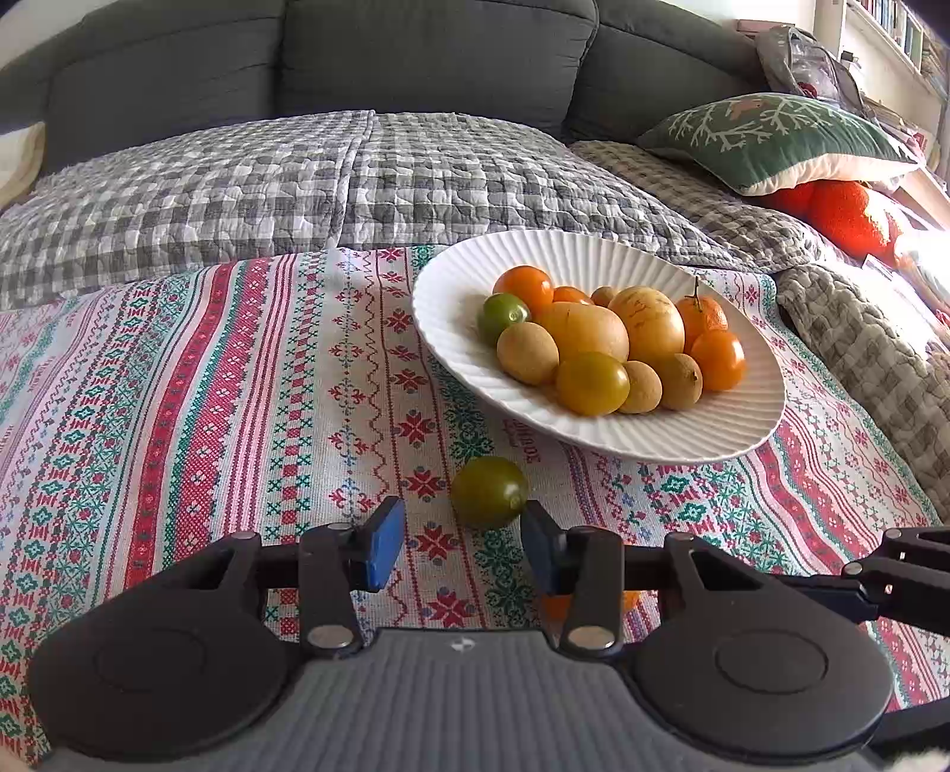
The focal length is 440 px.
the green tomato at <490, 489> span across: 2.9 cm
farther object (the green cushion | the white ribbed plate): the green cushion
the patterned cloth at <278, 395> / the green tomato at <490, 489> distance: 11.7 cm
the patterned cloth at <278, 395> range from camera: 20.6 cm
